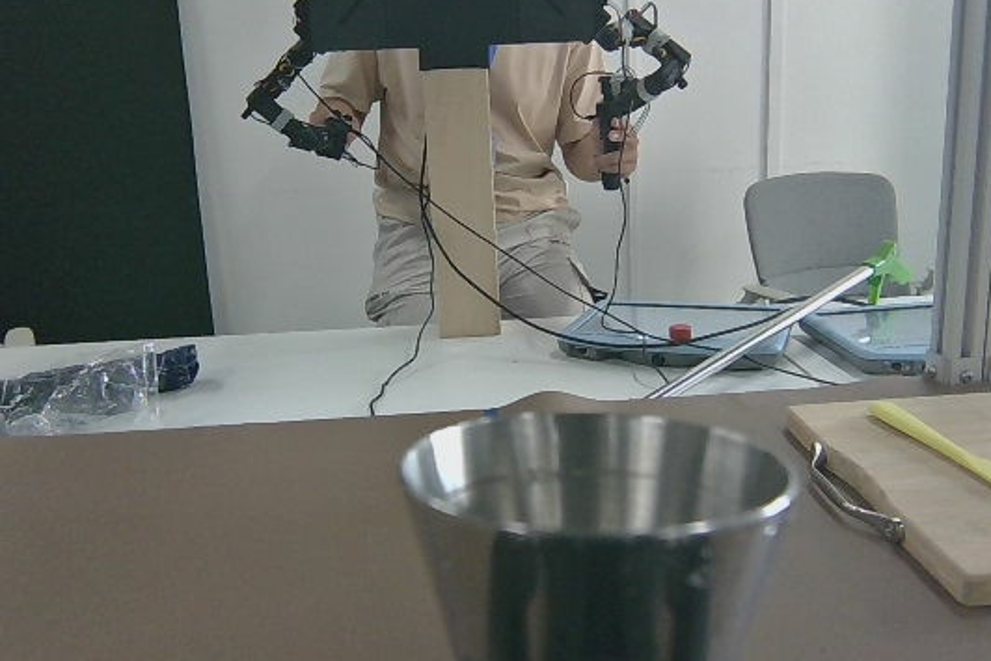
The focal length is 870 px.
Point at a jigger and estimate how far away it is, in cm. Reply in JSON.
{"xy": [554, 632], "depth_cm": 20.9}
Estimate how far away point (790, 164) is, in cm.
266.1
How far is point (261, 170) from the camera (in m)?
2.496
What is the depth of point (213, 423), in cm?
100.3
